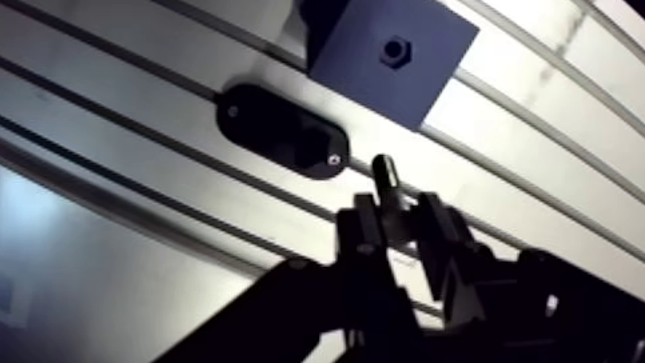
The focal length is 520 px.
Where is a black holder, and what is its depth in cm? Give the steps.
Location: (281, 128)
Endpoints: (268, 157), (295, 104)
Size in the image = √((295 − 268)² + (157 − 104)²) = 59 px
Real size ≈ 4.3 cm
Depth = focal length × real size ÷ size in the image = 520 × 4.3 ÷ 59 = 37.9 cm
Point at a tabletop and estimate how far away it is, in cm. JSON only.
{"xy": [572, 188], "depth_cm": 40.4}
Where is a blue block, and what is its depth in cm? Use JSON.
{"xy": [350, 7], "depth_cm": 27.0}
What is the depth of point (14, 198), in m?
0.392
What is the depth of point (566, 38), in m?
0.345
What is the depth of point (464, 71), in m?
0.365
